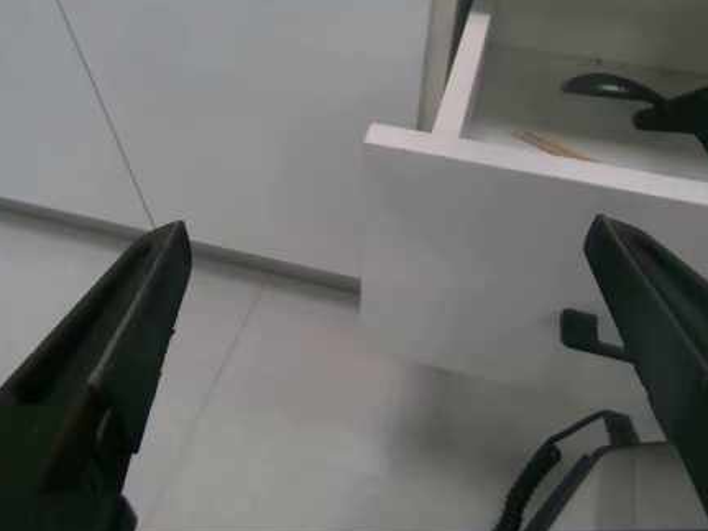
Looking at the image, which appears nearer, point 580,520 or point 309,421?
point 580,520

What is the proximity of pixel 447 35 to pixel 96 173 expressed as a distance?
0.525 m

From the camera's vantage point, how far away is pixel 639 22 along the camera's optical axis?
59.1 cm

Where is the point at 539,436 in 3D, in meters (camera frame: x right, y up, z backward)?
(0.255, -0.235, -0.737)

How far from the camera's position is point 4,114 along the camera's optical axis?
697mm

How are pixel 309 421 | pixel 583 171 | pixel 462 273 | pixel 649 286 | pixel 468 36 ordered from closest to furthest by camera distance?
pixel 649 286, pixel 583 171, pixel 462 273, pixel 468 36, pixel 309 421

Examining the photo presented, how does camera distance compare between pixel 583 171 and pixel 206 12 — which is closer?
pixel 583 171

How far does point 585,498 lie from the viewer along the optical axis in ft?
1.576

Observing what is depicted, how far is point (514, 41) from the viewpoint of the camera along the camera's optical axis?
0.653 m

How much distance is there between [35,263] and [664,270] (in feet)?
3.293

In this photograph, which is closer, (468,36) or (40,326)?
(468,36)

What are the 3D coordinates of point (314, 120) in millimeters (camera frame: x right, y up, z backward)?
(-43, 156, -576)

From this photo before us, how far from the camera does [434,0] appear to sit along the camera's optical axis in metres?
0.449

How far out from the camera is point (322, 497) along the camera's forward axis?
68.9 cm

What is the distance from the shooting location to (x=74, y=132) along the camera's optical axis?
688mm

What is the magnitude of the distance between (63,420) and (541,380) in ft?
1.259

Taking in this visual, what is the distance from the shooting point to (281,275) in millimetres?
891

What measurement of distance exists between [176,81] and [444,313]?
1.335ft

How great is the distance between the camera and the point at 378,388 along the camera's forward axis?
2.557 ft

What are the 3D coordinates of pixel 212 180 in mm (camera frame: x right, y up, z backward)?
(-182, 110, -689)

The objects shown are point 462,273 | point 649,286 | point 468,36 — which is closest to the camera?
point 649,286

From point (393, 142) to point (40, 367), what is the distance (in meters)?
0.219

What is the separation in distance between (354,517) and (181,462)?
0.789ft
